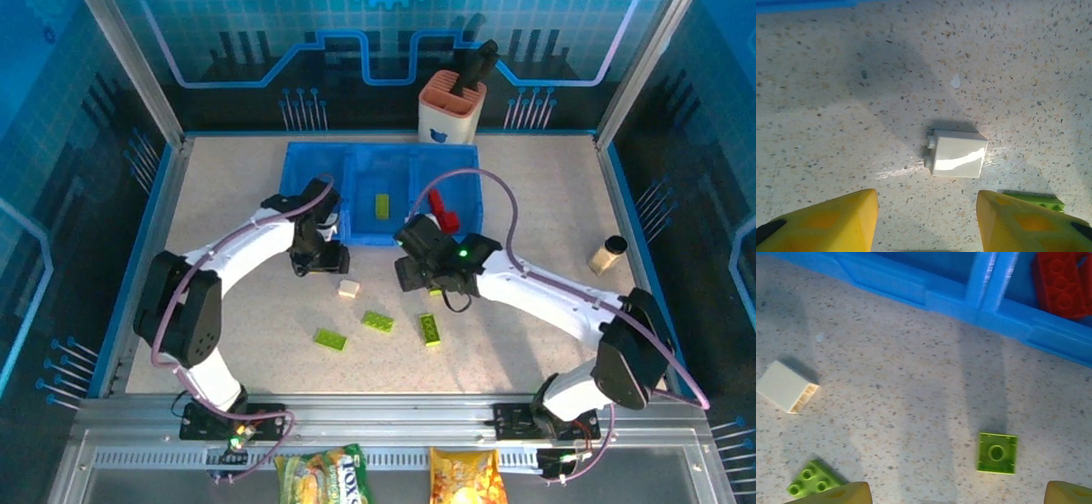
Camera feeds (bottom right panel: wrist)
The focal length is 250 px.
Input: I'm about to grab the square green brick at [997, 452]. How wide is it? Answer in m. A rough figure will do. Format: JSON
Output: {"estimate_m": 0.03}
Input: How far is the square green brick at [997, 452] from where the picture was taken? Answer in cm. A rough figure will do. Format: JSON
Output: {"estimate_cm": 21}
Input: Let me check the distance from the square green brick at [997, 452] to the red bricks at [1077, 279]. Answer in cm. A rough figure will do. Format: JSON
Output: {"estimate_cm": 16}
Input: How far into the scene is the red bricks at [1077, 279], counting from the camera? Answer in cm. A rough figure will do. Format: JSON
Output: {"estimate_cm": 21}
